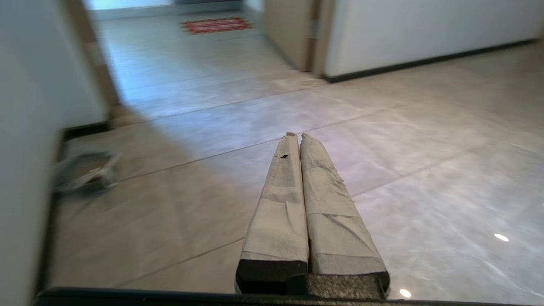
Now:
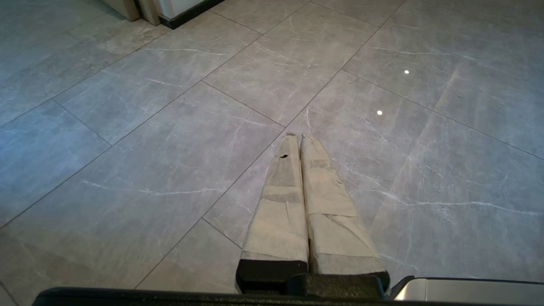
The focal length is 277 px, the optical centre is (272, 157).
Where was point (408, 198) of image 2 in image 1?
[411, 240]
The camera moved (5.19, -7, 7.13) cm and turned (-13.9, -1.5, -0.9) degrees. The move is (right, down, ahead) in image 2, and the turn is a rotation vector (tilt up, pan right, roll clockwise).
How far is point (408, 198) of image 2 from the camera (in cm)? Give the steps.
Match in image 1: (411, 240)
Lens distortion: small
Without the rotation = (411, 240) rotated by (13.9, 1.5, 0.9) degrees = (413, 173)
Shift in y = 173 − 198 = -25 px
Pixels from centre = 173 − 157 = 16 px
Depth = (focal length × move down − pixels from centre × move ahead) / shift = (277 × (-7) − 16 × 7.13) / (-25) = (-1939 − 114.08) / (-25) = -2053.08 / (-25) = 82.1 cm
